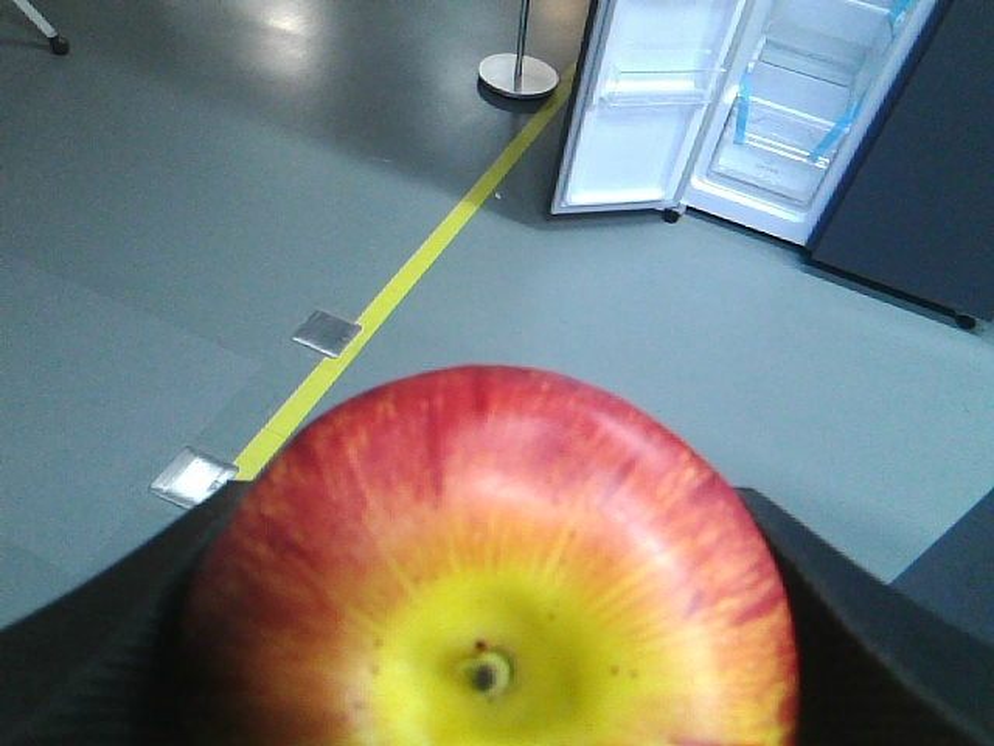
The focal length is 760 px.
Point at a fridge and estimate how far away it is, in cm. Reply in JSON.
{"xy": [730, 109], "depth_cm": 200.2}
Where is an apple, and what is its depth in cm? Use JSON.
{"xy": [485, 558], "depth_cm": 8.6}
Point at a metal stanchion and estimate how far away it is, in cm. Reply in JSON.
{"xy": [519, 76], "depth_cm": 259.2}
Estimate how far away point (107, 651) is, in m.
0.074
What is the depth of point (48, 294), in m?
1.715
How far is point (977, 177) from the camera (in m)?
1.778
